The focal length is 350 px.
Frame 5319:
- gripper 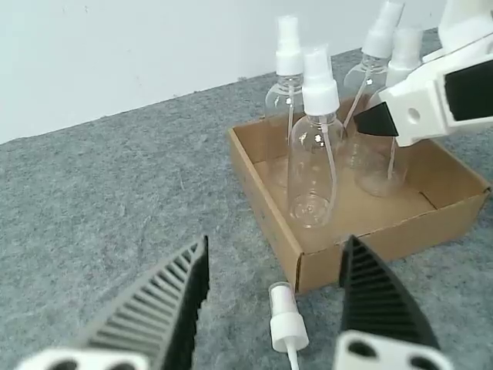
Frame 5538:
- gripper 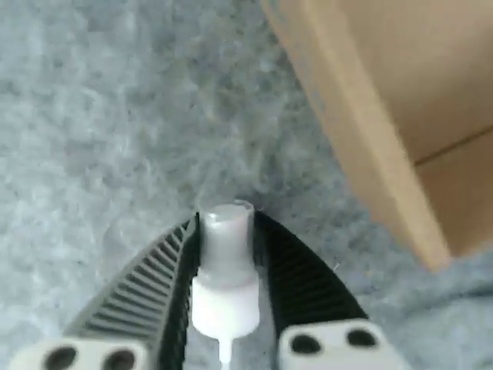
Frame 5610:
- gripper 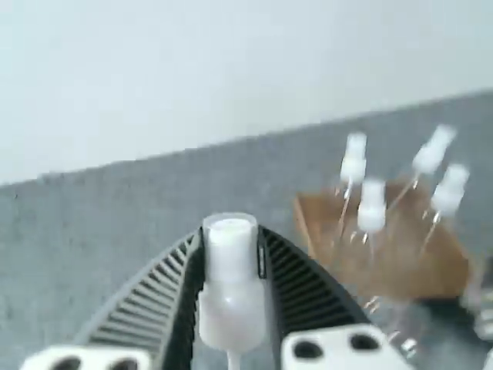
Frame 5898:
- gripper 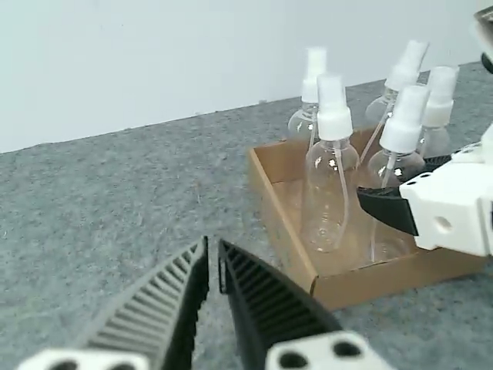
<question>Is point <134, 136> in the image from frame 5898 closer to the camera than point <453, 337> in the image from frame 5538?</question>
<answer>no</answer>
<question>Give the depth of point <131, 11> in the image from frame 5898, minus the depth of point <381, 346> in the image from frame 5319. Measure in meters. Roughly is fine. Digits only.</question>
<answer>0.32</answer>
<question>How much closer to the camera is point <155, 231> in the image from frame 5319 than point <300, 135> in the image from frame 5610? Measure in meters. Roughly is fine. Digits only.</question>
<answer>0.18</answer>
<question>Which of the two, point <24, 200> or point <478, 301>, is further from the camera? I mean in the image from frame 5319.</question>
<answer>point <24, 200></answer>
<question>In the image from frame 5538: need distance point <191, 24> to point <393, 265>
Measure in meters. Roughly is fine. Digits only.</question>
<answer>0.11</answer>
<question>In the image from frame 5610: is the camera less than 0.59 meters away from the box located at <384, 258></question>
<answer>yes</answer>
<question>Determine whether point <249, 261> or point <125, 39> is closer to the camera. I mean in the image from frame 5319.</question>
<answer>point <249, 261></answer>
